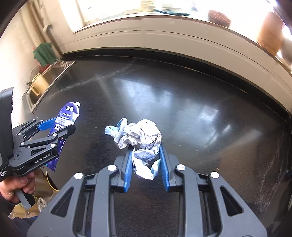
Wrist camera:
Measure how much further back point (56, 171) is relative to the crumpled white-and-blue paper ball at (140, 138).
10.4 centimetres
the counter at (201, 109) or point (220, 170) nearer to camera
Point (220, 170)
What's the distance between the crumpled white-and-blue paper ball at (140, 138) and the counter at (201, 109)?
20.5 centimetres
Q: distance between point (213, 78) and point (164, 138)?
25.8 centimetres
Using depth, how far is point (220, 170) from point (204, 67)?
29.5 centimetres
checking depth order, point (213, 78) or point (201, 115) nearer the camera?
Point (201, 115)
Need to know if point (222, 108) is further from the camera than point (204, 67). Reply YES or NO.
NO
